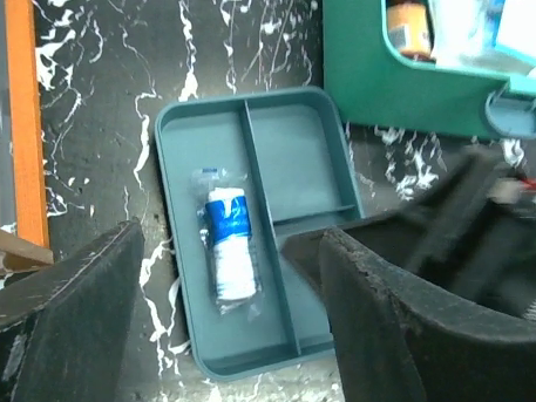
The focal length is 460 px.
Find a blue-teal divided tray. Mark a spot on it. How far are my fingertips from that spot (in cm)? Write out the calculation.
Where the fingertips would meet: pixel (228, 235), depth ≈ 14.9 cm
Blue-teal divided tray: pixel (280, 138), depth ≈ 40.6 cm
Forward = object depth − fingertip depth = 40.6 − 14.9 = 25.7 cm
Right of the fingertips ≈ 4.3 cm
Down from the fingertips ≈ -5.2 cm
Total distance = √(forward² + right² + down²) = √(25.7² + 4.3² + (-5.2)²) = 26.6 cm
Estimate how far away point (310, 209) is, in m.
0.395
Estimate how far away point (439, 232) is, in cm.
18.6
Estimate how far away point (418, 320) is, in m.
0.073
